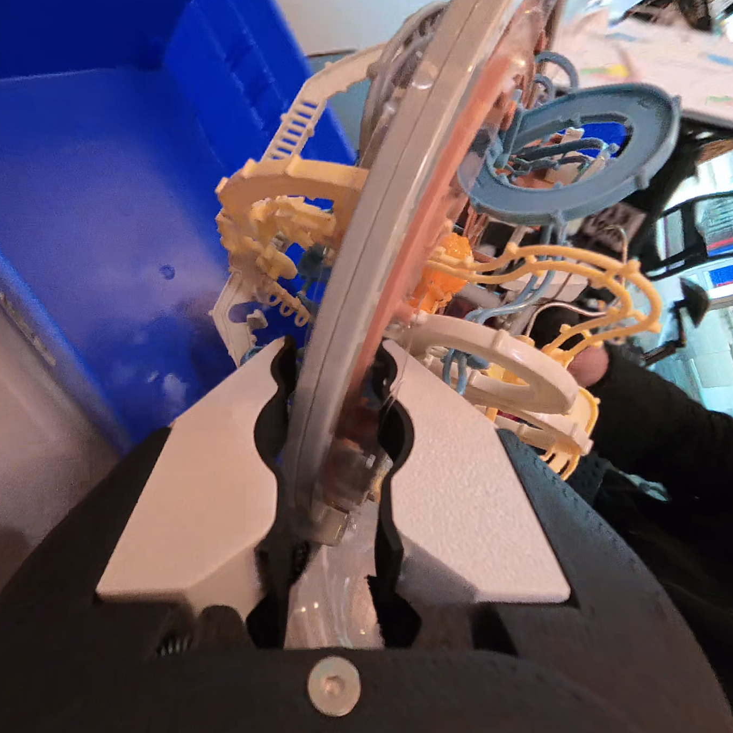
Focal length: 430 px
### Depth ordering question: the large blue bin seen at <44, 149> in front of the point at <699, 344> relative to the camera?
Yes.

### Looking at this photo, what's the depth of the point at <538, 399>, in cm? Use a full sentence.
Looking through the camera, the point at <538, 399> is about 13.3 cm away.

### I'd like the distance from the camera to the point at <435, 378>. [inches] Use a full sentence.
The distance from the camera to the point at <435, 378> is 4.4 in.

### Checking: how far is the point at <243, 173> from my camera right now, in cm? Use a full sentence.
The z-distance from the camera to the point at <243, 173> is 12.5 cm.

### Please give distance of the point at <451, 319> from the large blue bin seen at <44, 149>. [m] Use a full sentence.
A string stretched from the point at <451, 319> to the large blue bin seen at <44, 149> would measure 0.274 m.

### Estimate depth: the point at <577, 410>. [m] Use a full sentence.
The distance from the camera to the point at <577, 410> is 0.158 m.

